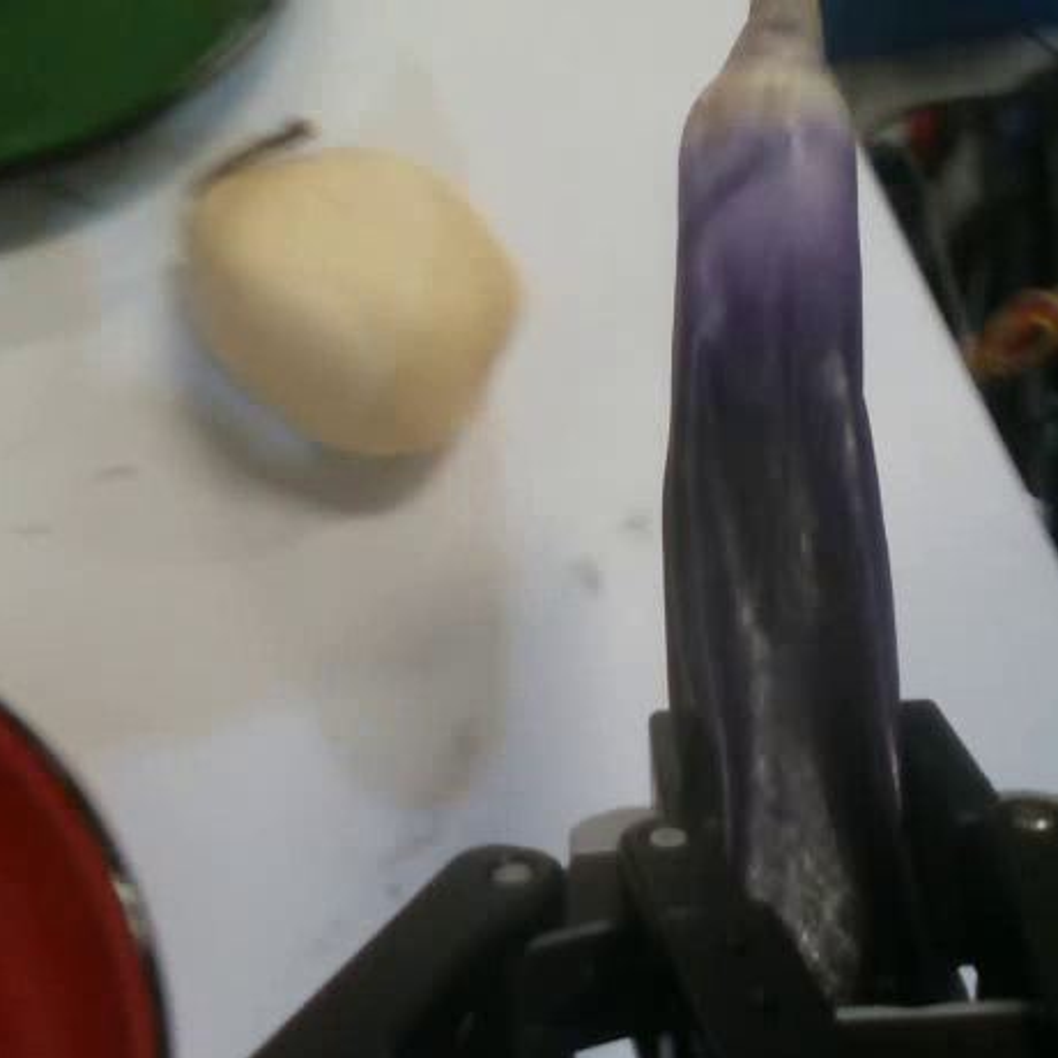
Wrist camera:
Is it correct to say that the eggplant sits nearer to the camera than the pear? Answer: yes
Suppose someone exchanges the positions of the eggplant and the pear; where would the pear sit relative to the eggplant in the photo, left or right? Answer: right
When the eggplant and the pear are slid together sideways, which edge of the eggplant makes contact, left or right? Answer: left
If a point cloud filter discards everything beyond a cutoff distance, which of the eggplant or the pear could survive while the other is cut? Answer: the eggplant
